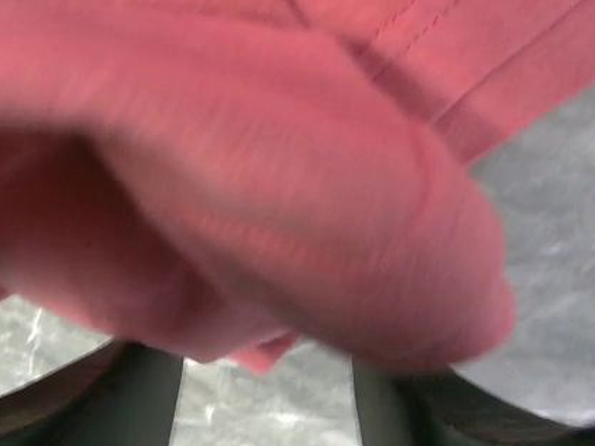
camera range to point column 546, row 16 - 10.2 centimeters.
camera range to point column 240, row 91 - 7.8 centimeters.
camera range to the pink shirt located at column 216, row 206 - 7.8 centimeters.
camera range to point column 84, row 298 - 10.1 centimeters.
camera range to point column 490, row 191 - 12.5 centimeters.
camera range to point column 594, row 178 - 11.9 centimeters.
depth of point column 501, row 131 - 11.7 centimeters.
